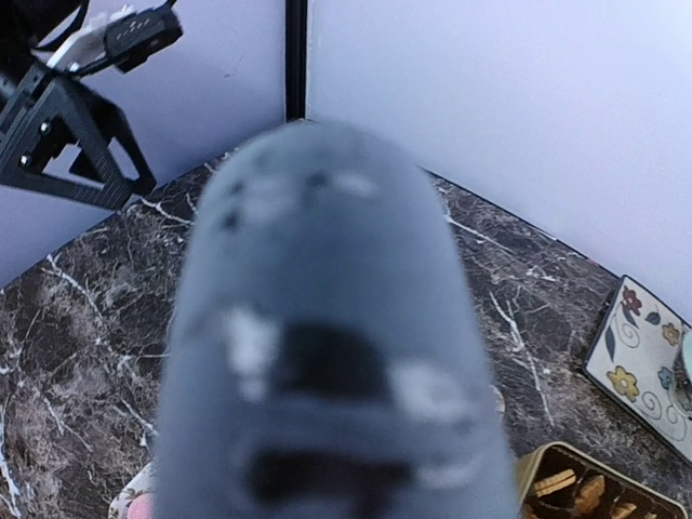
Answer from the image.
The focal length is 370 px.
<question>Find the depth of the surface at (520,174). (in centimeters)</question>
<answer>49.7 centimeters</answer>
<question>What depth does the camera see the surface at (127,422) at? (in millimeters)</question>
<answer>270 millimeters</answer>
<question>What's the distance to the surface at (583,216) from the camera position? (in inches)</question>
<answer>18.1 inches</answer>
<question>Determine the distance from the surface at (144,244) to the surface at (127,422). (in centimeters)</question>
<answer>22.9 centimeters</answer>
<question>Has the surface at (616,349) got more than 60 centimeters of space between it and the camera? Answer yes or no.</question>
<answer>No</answer>
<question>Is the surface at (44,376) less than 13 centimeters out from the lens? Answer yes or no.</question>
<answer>No</answer>
